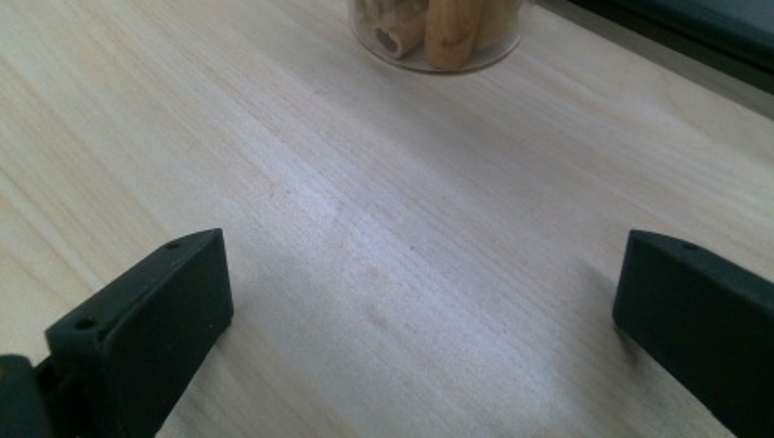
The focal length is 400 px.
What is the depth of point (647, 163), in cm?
11.7
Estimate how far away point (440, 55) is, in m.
0.126
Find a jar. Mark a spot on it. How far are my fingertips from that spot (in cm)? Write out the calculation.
Where the fingertips would meet: pixel (417, 241), depth ≈ 11.2 cm
Jar: pixel (431, 35), depth ≈ 12.1 cm
Ahead = object depth - fingertip depth = 12.1 - 11.2 = 0.9 cm
Right of the fingertips ≈ 0.5 cm
Down from the fingertips ≈ -6.2 cm
Straight-line distance = √(ahead² + right² + down²) = √(0.9² + 0.5² + (-6.2)²) = 6.3 cm
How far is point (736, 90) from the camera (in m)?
0.129
